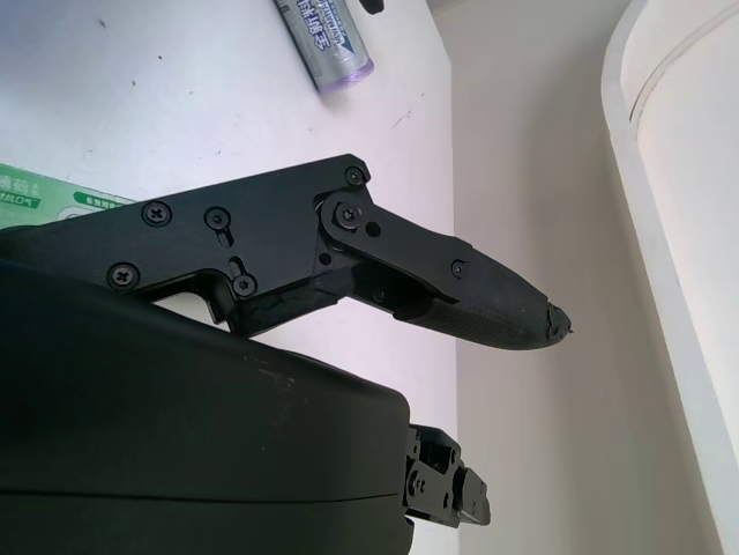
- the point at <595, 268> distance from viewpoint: 0.655 m
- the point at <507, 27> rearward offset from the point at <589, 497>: 0.284 m
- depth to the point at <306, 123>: 0.360 m
